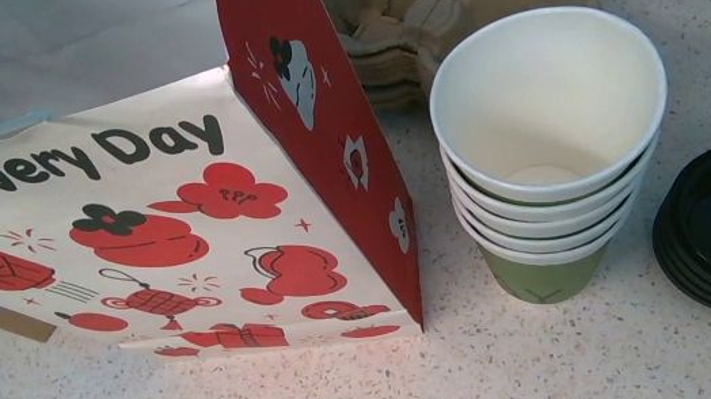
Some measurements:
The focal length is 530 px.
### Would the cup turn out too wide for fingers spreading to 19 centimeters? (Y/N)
N

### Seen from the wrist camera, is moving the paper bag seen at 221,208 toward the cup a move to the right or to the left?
right

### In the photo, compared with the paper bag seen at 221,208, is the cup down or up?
up

